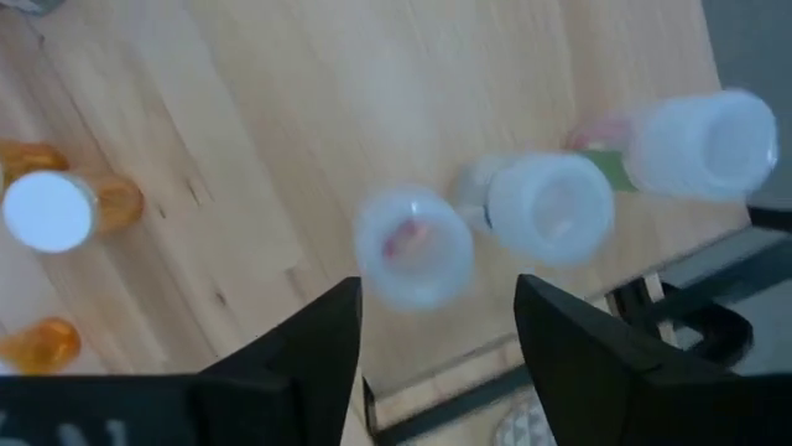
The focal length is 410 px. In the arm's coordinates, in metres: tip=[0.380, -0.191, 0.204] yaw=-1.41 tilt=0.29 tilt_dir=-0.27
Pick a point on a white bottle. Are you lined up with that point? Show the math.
White bottle: pixel (535, 197)
Spot straight below the gripper: (432, 284)
Error right in the image ≈ 0.030 m
Error up in the image ≈ 0.025 m
Image right, in the arm's axes = (cos(yaw), sin(yaw)) = (cos(-1.41), sin(-1.41)) = (0.160, -0.987)
Image up, in the arm's axes = (-sin(yaw), cos(yaw)) = (0.987, 0.160)
Move = error right * image right + error up * image up = 0.030 * (0.160, -0.987) + 0.025 * (0.987, 0.160) = (0.029, -0.026) m
Goal = tip + move = (0.380, -0.191) + (0.029, -0.026) = (0.409, -0.217) m
Distance to move = sqrt(0.029^2 + (-0.026)^2) = 0.039 m
Lined up (within 0.02 m)? 0.039 >= 0.02, so no
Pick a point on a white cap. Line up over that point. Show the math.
White cap: pixel (47, 203)
Spot straight below the gripper: (432, 284)
Error right in the image ≈ -0.192 m
Error up in the image ≈ 0.019 m
Image right, in the arm's axes = (cos(yaw), sin(yaw)) = (cos(-1.41), sin(-1.41)) = (0.160, -0.987)
Image up, in the arm's axes = (-sin(yaw), cos(yaw)) = (0.987, 0.160)
Move = error right * image right + error up * image up = -0.192 * (0.160, -0.987) + 0.019 * (0.987, 0.160) = (-0.012, 0.193) m
Goal = tip + move = (0.380, -0.191) + (-0.012, 0.193) = (0.368, 0.002) m
Distance to move = sqrt((-0.012)^2 + 0.193^2) = 0.193 m
Lined up to begin with (within 0.02 m)? 0.193 >= 0.02, so no
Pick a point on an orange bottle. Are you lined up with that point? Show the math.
Orange bottle: pixel (40, 351)
Spot straight below the gripper: (432, 284)
Error right in the image ≈ -0.230 m
Error up in the image ≈ -0.080 m
Image right, in the arm's axes = (cos(yaw), sin(yaw)) = (cos(-1.41), sin(-1.41)) = (0.160, -0.987)
Image up, in the arm's axes = (-sin(yaw), cos(yaw)) = (0.987, 0.160)
Move = error right * image right + error up * image up = -0.230 * (0.160, -0.987) + (-0.080) * (0.987, 0.160) = (-0.116, 0.214) m
Goal = tip + move = (0.380, -0.191) + (-0.116, 0.214) = (0.264, 0.023) m
Distance to move = sqrt((-0.116)^2 + 0.214^2) = 0.243 m
Lined up (within 0.02 m)? 0.243 >= 0.02, so no
